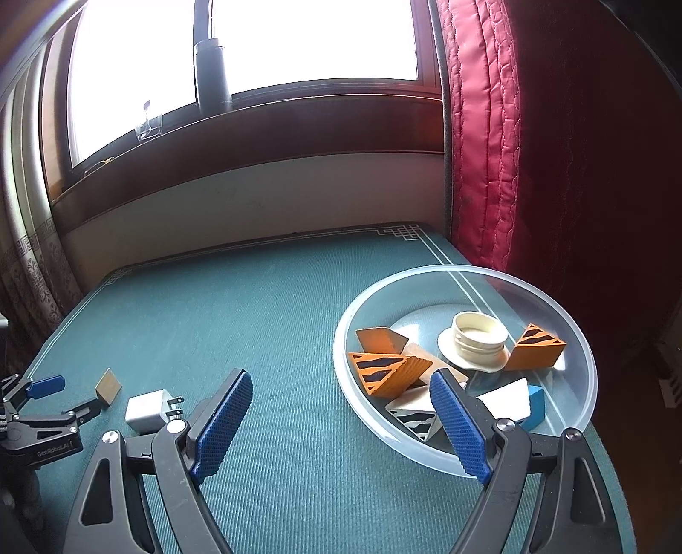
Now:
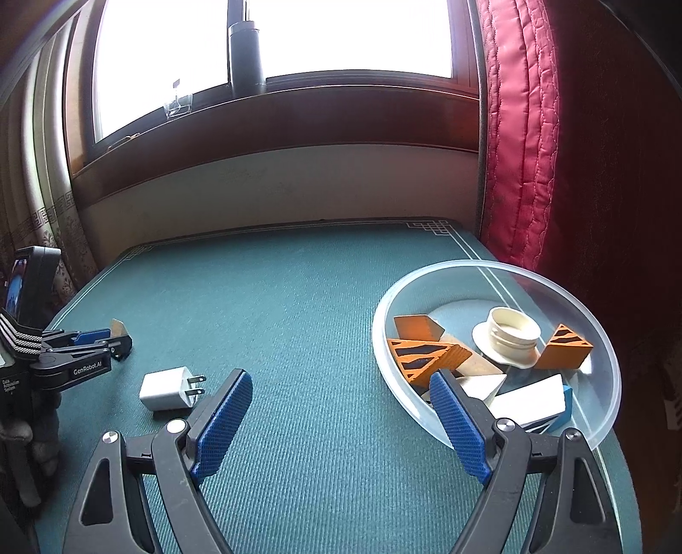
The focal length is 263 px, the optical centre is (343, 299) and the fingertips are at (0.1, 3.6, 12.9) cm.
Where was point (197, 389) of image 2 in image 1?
[177, 410]
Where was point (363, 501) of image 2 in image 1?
[332, 509]
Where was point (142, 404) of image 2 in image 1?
[128, 426]
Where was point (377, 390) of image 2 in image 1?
[342, 402]
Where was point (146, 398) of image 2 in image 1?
[132, 420]
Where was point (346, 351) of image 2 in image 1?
[313, 366]
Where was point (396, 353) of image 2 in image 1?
[357, 366]
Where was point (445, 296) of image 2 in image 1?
[413, 303]
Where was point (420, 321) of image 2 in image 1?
[380, 333]
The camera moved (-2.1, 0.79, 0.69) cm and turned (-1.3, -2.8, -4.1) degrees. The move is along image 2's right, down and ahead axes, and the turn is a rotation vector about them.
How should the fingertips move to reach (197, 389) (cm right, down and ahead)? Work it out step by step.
Same point in image 1: (177, 410)
Lens distortion: too large to triangulate
Depth ≈ 16.8 cm
Right of the camera ≈ -11.0 cm
Down from the camera ≈ 6.8 cm
Offset = (right, down, depth) - fingertips = (-11.0, 6.8, 16.8) - (0.1, 3.6, 12.9) = (-11.1, 3.2, 3.9) cm
Between the fingers? no
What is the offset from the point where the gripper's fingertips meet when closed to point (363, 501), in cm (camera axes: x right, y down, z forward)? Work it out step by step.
Same point in image 1: (332, 509)
Lens distortion: too large to triangulate
Depth ≈ 11.7 cm
Right of the camera ≈ 1.1 cm
Down from the camera ≈ 11.5 cm
Offset = (right, down, depth) - fingertips = (1.1, 11.5, 11.7) - (0.1, 3.6, 12.9) = (1.0, 7.9, -1.2) cm
Between the fingers? no
